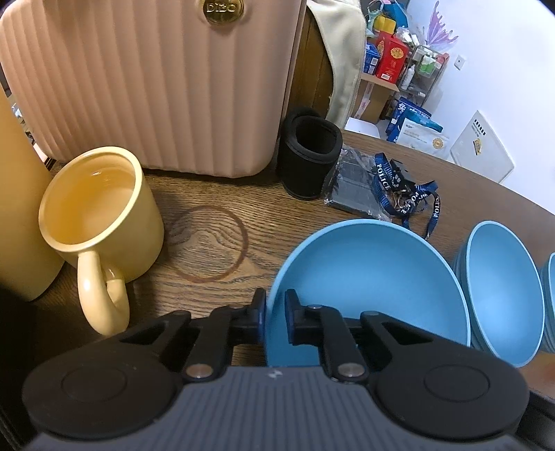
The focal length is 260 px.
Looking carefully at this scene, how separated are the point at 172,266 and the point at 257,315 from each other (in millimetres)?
138

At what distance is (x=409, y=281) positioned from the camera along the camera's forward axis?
18.3 centimetres

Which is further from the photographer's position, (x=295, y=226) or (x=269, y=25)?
(x=295, y=226)

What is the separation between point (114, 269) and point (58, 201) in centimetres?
7.8

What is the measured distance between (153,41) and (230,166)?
0.436 feet

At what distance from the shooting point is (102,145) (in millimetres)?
208

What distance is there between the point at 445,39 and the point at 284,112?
191.9cm

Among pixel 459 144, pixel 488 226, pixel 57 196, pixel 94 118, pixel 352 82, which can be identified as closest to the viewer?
pixel 57 196

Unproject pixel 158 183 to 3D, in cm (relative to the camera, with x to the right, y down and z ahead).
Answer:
(-12.7, -5.1, 25.3)

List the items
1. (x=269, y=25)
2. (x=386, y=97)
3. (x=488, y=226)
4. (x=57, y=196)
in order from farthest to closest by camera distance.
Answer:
(x=386, y=97) > (x=488, y=226) > (x=57, y=196) > (x=269, y=25)

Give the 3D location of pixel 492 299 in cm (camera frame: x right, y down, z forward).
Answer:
(25.6, 8.2, 22.0)

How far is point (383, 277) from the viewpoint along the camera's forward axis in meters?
0.191

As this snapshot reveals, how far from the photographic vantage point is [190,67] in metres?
0.146

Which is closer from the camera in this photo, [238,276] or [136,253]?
[136,253]

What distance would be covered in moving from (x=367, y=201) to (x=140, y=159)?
241 millimetres

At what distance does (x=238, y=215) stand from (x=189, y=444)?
22.0 centimetres

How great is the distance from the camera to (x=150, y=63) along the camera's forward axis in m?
0.140

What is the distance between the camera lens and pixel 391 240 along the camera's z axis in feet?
0.587

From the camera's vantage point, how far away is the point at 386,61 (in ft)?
4.018

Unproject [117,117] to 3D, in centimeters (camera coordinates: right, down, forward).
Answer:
(-14.0, -10.0, 17.9)

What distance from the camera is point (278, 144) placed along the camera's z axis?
0.853ft

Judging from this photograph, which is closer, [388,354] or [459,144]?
[388,354]

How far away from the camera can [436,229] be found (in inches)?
10.83
